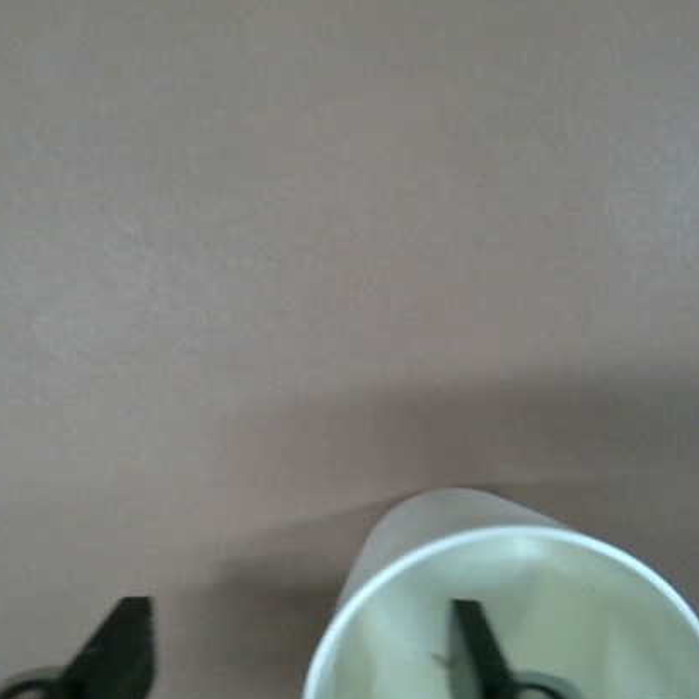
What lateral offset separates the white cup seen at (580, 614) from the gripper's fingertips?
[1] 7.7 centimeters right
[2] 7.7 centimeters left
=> 1
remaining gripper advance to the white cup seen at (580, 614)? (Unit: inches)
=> 0.8 inches
